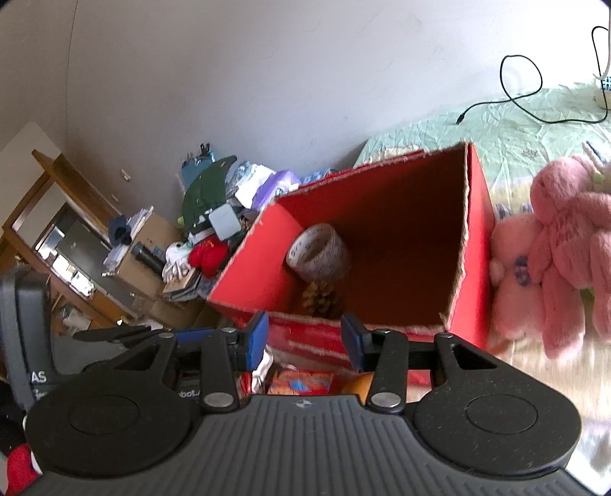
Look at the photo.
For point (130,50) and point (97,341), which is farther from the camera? point (130,50)
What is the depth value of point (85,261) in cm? 312.6 centimeters
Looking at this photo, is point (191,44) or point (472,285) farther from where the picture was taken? point (191,44)
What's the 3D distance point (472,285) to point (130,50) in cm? 121.8 centimeters
